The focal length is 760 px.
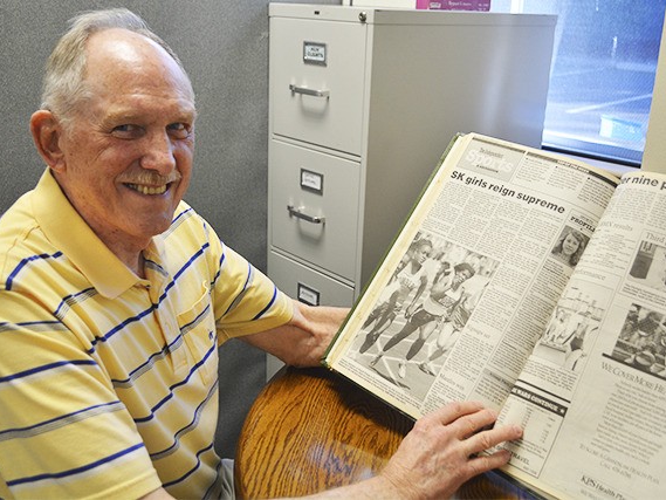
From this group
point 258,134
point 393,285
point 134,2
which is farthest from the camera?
point 258,134

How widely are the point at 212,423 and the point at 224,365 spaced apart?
2.70 feet

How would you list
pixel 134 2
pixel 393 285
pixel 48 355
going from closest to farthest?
1. pixel 48 355
2. pixel 393 285
3. pixel 134 2

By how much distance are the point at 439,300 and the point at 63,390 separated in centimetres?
52

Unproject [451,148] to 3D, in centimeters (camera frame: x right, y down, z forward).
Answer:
(19, -16, 121)

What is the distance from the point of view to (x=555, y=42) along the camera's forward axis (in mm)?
2045

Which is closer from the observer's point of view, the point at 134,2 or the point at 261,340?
the point at 261,340

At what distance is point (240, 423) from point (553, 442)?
51.5 inches

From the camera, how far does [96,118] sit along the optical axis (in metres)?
1.00

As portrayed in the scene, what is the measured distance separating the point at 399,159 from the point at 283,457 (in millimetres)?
843

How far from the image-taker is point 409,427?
1091 mm

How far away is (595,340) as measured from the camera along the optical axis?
0.93 m

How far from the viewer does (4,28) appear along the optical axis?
1450 mm

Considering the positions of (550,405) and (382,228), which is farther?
(382,228)

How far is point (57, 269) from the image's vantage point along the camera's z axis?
0.96 m

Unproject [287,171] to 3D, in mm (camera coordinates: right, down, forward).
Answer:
(-113, -195, 1897)

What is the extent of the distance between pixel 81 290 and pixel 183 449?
11.7 inches

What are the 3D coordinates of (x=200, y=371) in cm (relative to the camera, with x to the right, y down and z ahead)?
(-20, 19, 116)

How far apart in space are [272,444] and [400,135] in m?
0.84

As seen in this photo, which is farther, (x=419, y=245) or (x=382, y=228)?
(x=382, y=228)

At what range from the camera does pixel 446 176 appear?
1182 mm

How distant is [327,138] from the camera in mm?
1740

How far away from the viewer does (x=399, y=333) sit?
3.62ft
